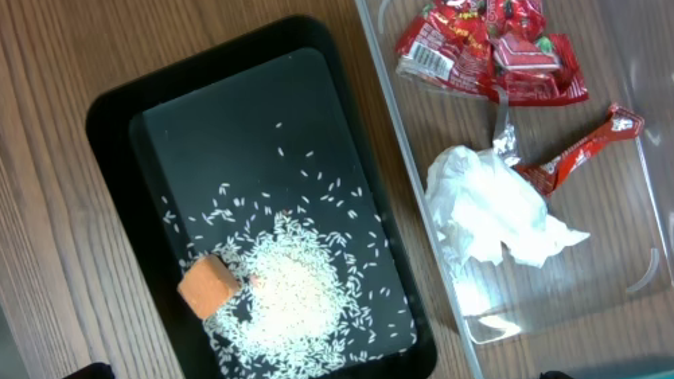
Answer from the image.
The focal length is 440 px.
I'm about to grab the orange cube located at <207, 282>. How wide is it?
4.0 centimetres
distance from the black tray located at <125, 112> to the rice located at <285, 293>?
18.5 centimetres
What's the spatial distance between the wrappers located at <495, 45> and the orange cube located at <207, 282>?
26.2 centimetres
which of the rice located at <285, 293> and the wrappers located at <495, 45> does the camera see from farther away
the rice
